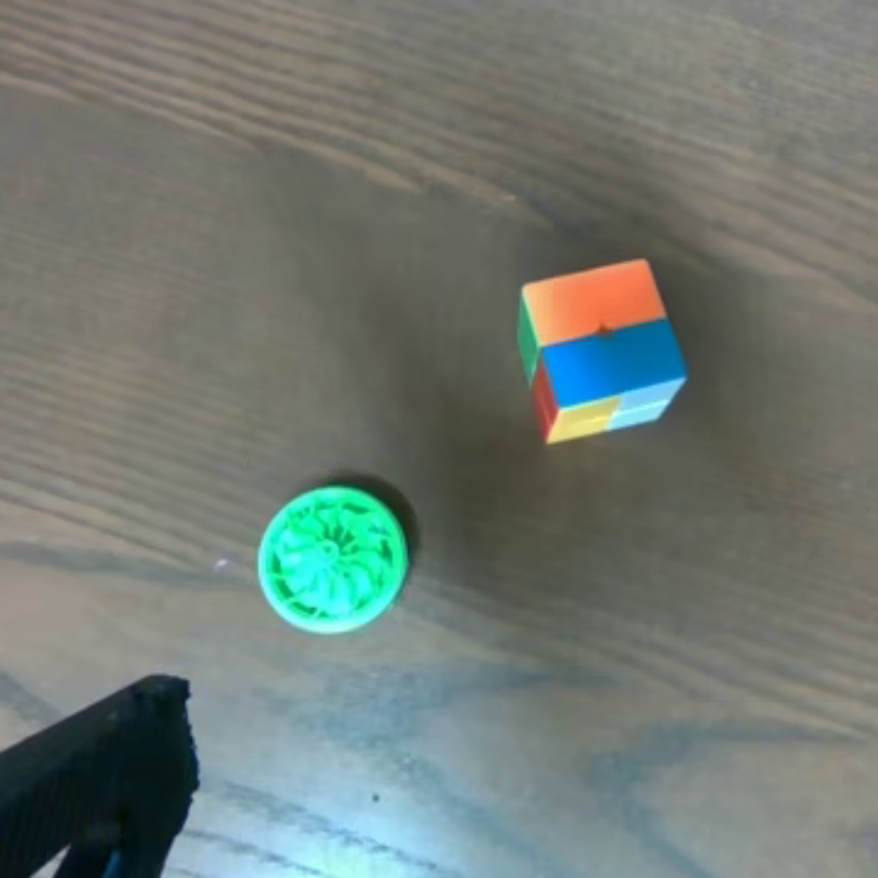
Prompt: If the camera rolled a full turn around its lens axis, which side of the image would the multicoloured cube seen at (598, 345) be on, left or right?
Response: right

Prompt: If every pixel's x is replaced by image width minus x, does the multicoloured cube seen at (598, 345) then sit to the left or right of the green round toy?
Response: left

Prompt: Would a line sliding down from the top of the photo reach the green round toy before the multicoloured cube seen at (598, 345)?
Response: no

